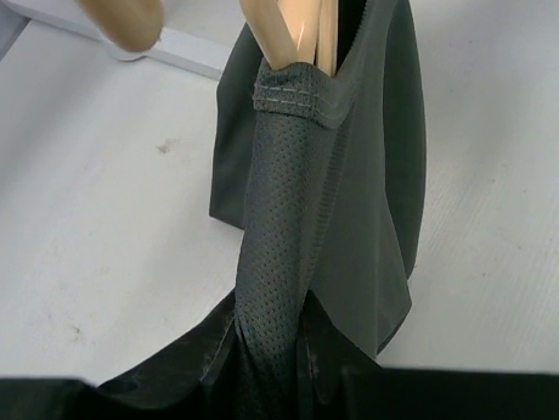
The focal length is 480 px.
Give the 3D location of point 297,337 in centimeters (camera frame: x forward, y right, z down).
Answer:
(10.2, 0.4, 2.8)

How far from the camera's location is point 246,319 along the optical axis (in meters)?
0.101

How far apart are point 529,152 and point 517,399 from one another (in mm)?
420

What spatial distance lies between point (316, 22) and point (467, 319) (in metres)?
0.307

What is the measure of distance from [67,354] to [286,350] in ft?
1.303

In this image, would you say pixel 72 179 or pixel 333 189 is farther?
pixel 72 179

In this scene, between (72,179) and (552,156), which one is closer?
(552,156)

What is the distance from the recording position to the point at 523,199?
0.387 meters

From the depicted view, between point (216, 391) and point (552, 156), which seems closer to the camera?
point (216, 391)

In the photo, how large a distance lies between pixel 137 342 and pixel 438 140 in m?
0.321

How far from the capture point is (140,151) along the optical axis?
0.487 m

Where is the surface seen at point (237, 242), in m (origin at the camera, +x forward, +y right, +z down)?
(0.430, -0.038, 0.030)

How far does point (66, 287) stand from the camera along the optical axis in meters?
0.453

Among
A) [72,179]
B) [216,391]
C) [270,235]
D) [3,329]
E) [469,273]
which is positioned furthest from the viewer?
[72,179]

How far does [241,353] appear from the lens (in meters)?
0.100

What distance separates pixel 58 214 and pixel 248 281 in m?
0.438

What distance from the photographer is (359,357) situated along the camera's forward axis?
3.51 inches

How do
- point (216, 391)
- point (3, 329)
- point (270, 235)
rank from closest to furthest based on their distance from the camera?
point (216, 391) → point (270, 235) → point (3, 329)

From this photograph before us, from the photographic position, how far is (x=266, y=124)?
111mm

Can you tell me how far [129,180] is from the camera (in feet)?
1.570

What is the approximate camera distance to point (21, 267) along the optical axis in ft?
1.549

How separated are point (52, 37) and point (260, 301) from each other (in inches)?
22.84

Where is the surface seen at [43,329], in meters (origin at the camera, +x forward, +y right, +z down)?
(0.443, -0.224, 0.113)
